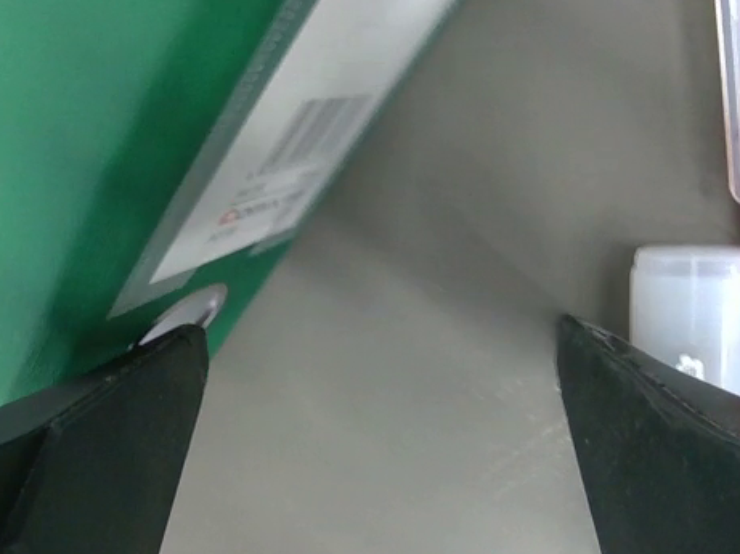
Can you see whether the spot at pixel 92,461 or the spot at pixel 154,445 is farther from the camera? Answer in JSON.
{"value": "spot at pixel 154,445"}
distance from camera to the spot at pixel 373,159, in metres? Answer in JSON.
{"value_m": 0.153}
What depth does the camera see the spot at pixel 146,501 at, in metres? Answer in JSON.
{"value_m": 0.120}
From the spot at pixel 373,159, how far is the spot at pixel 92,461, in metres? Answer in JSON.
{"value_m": 0.091}
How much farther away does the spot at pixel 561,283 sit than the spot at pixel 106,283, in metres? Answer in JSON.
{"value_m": 0.044}
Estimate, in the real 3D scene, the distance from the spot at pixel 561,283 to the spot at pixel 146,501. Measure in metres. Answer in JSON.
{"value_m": 0.099}
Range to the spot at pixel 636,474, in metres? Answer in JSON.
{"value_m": 0.104}
